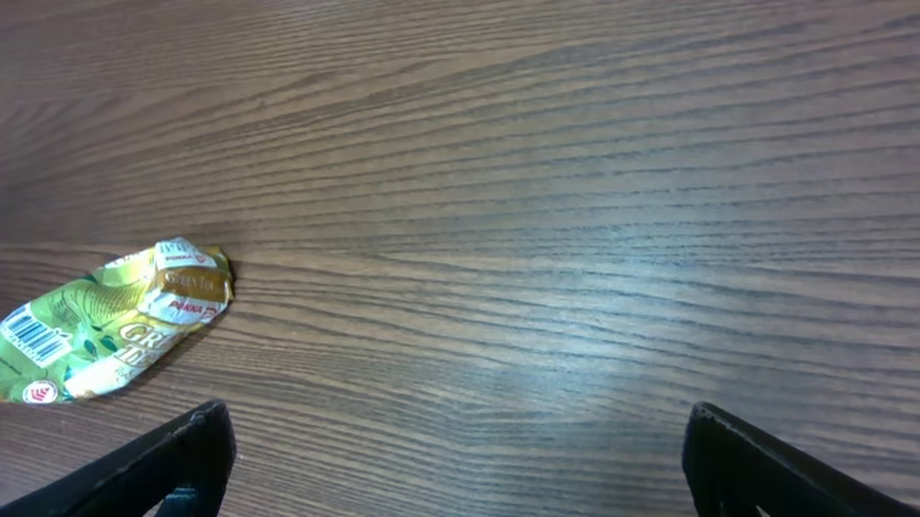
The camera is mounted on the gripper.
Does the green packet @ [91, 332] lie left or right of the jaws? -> left
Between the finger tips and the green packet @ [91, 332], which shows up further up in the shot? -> the green packet @ [91, 332]
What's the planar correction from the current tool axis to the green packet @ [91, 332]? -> 0.201 meters to the left, 0.072 meters down
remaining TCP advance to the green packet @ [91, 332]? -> 0.140 meters
